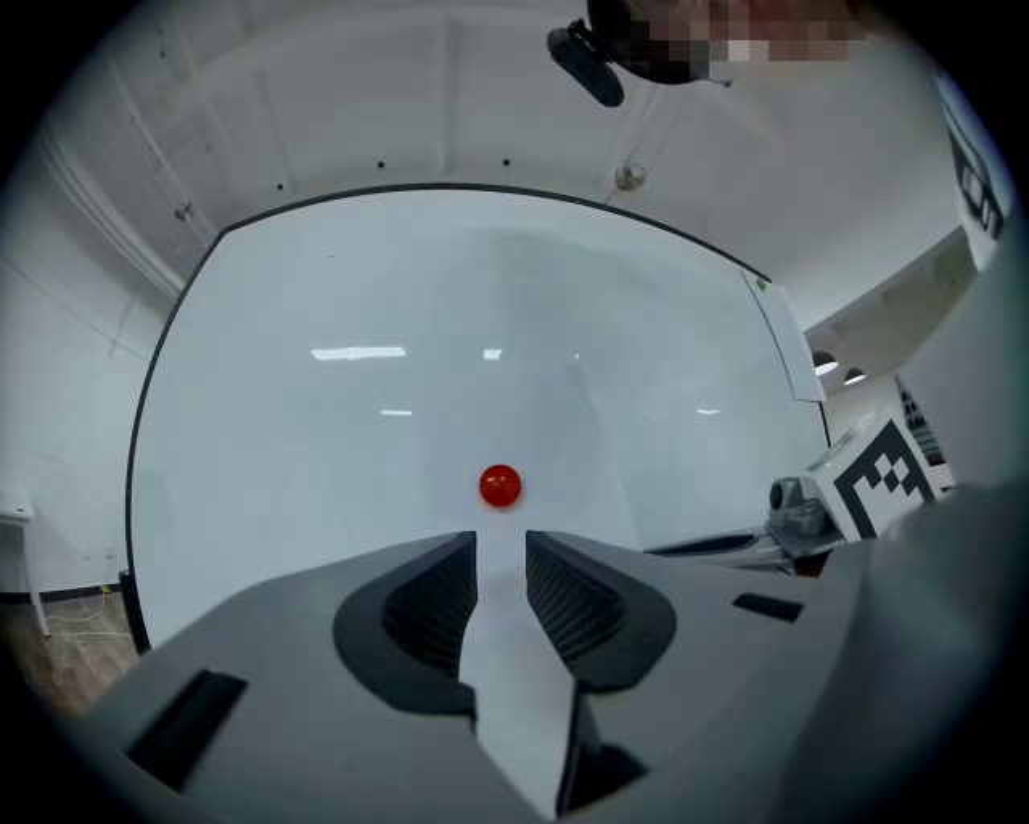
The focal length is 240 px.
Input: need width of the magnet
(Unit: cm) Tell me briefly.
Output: 3.0cm wide.
